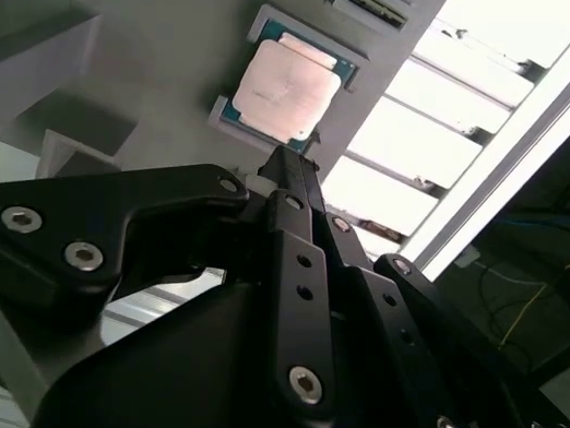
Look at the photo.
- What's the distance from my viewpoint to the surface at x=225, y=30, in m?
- 0.20 m
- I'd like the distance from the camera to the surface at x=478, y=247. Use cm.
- 131 cm
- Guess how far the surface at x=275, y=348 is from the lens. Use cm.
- 7 cm
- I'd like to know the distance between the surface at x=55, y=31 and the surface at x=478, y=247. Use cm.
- 133 cm
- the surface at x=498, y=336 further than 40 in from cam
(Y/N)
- Y
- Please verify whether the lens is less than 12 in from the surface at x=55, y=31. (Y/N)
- Y
